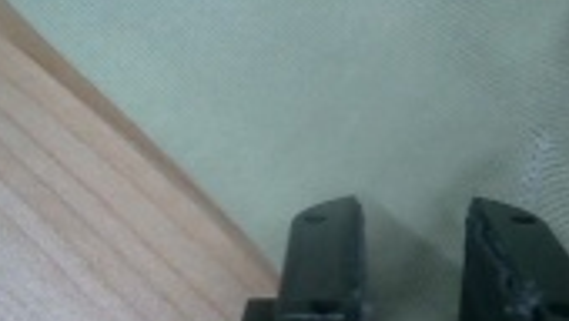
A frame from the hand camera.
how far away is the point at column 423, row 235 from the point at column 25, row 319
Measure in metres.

0.070 m

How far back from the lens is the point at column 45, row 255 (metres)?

0.127 m

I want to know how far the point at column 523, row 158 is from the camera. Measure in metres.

0.095 m

